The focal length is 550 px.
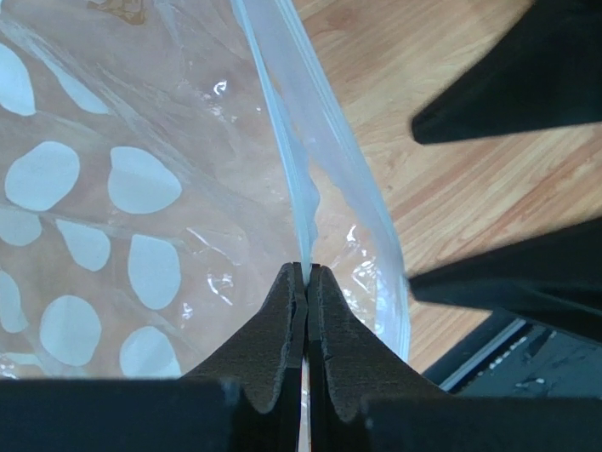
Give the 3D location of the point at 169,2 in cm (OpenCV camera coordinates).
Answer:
(-6.7, -11.3, 27.6)

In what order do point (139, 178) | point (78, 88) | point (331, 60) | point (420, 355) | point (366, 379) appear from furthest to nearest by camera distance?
1. point (420, 355)
2. point (331, 60)
3. point (139, 178)
4. point (78, 88)
5. point (366, 379)

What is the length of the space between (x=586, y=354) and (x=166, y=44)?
441mm

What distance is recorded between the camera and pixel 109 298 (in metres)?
0.321

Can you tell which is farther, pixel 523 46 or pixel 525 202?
pixel 525 202

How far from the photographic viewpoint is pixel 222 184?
324mm

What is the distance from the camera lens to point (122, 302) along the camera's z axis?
1.064 ft

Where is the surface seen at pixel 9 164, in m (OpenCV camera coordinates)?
(-0.149, -0.032, 0.283)

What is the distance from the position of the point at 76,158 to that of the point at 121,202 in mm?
33

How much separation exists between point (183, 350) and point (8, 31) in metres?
0.203

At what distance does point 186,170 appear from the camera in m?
0.314

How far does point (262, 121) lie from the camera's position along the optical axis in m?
0.318

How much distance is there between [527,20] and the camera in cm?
15.3

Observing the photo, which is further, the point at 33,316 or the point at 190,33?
the point at 33,316

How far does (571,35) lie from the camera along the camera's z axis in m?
0.145

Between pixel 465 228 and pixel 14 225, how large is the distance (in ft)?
1.004

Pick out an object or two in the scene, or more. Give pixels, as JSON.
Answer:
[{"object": "whitish zipper", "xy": [276, 108]}]

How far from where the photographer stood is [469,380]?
1.508 feet
